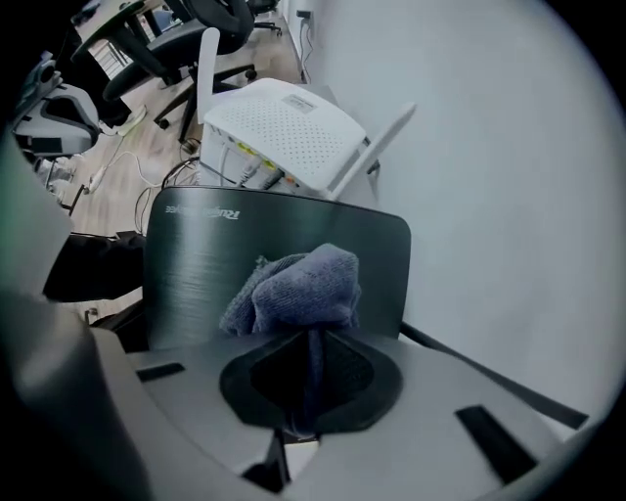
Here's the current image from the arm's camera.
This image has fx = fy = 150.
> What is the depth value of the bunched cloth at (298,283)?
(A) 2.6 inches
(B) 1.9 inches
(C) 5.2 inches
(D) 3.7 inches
D
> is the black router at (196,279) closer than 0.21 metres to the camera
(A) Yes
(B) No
A
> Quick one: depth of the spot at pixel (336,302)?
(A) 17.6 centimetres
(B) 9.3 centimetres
B
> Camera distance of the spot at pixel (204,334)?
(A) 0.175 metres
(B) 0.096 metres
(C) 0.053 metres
B
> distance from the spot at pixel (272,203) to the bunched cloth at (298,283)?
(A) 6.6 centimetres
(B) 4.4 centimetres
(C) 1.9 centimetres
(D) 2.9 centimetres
A
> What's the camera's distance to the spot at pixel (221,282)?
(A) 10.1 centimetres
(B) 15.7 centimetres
A
